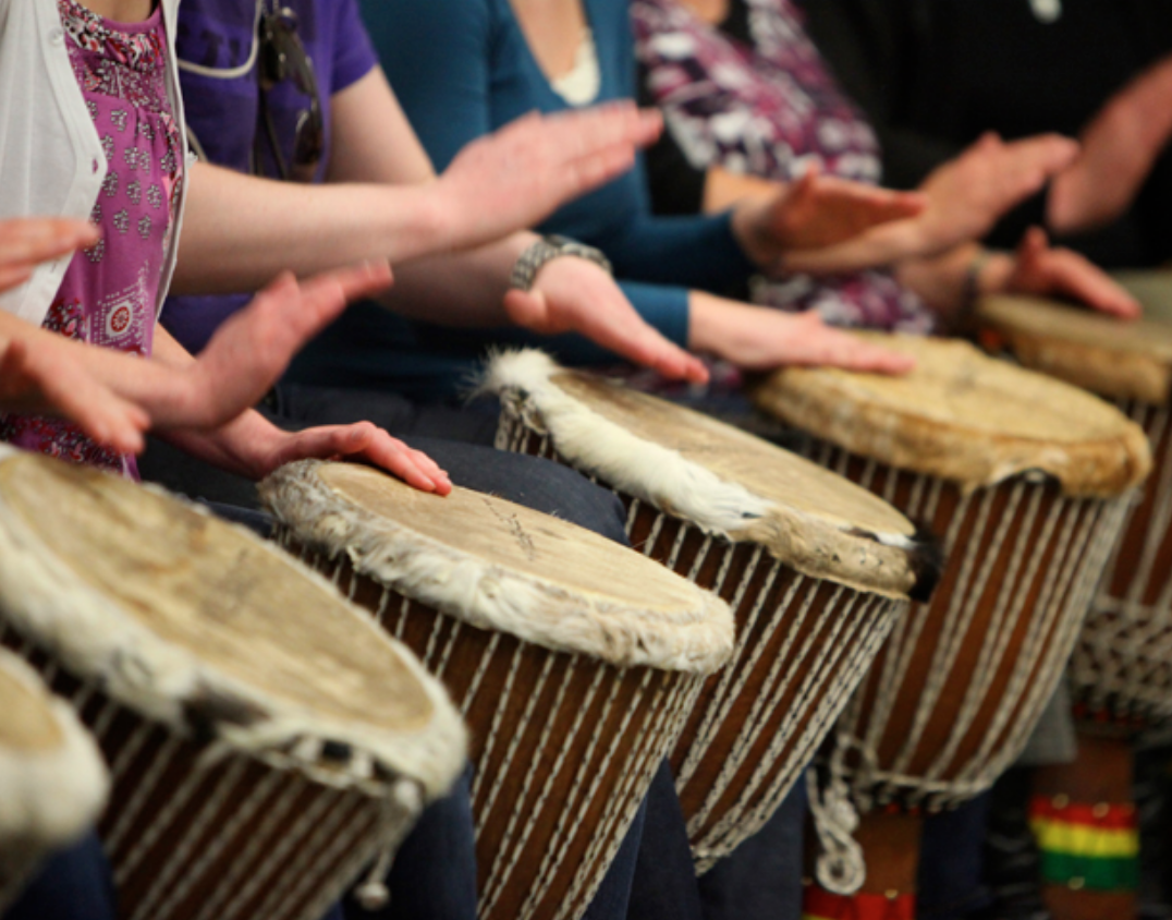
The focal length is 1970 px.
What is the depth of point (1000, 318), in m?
2.075
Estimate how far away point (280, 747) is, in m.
0.921
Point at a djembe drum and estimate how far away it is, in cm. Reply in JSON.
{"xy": [989, 594], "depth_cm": 158.2}
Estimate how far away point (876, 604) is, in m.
1.355
